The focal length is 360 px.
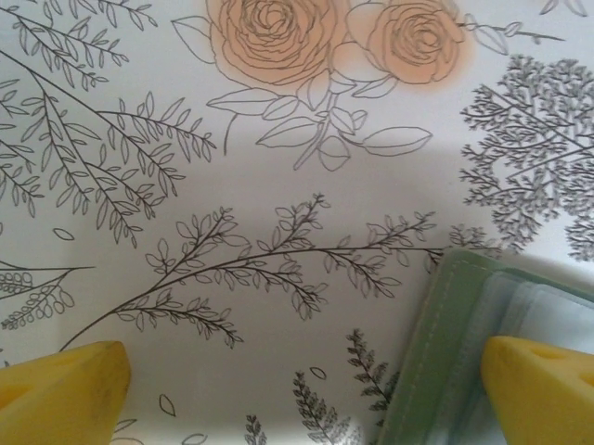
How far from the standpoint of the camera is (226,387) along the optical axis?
101 mm

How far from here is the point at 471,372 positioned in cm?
9.9

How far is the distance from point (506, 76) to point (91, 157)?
122mm

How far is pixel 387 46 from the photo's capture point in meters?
0.105

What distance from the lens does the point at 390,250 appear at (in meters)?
0.104

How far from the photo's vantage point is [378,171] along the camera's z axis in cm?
10.4

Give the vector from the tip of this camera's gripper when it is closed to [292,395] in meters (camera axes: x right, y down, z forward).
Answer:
(-0.004, 0.015, 0.008)

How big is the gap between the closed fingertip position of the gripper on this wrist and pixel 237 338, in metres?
0.021

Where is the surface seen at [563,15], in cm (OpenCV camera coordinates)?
(8.0, -6.3, 10.9)

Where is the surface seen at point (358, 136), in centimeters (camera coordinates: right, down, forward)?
(1.7, -2.5, 10.4)

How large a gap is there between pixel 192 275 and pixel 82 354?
1.23 inches

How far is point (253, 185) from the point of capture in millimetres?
102

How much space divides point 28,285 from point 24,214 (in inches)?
0.75

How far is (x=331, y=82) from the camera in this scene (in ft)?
0.339

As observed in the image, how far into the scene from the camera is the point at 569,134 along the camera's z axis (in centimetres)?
10.9

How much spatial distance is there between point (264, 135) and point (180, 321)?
2.23 inches

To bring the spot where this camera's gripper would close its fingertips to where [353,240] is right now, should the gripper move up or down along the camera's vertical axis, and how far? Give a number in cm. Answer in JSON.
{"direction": "up", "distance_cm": 2.9}

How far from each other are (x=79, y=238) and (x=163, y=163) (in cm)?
3.1

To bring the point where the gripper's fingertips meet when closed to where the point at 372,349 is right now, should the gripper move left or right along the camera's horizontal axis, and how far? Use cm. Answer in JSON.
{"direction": "right", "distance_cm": 1.9}

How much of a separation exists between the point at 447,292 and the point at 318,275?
0.036 metres

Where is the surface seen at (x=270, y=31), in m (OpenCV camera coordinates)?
(-0.008, -0.055, 0.102)

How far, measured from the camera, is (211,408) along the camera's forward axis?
0.329 feet
